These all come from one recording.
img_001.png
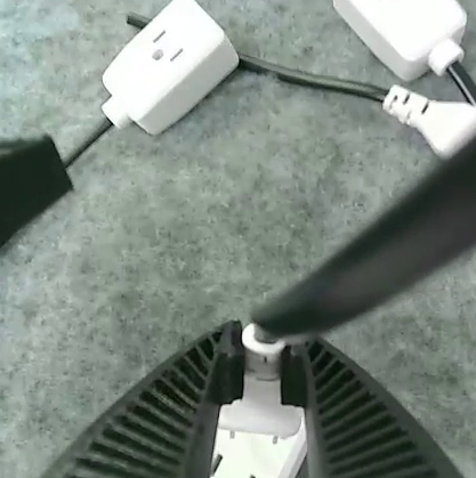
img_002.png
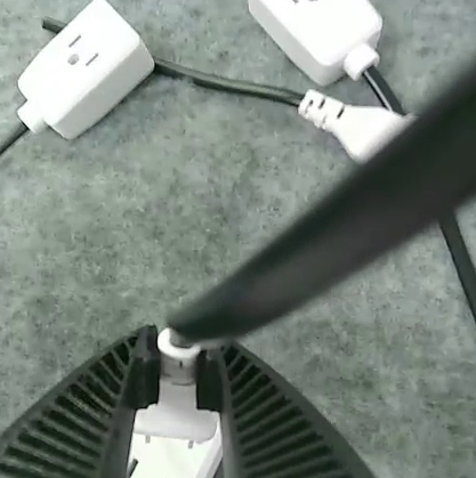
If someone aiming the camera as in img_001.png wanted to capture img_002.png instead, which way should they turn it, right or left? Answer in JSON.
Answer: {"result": "right"}
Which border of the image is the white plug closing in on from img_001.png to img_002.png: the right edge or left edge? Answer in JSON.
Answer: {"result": "left edge"}
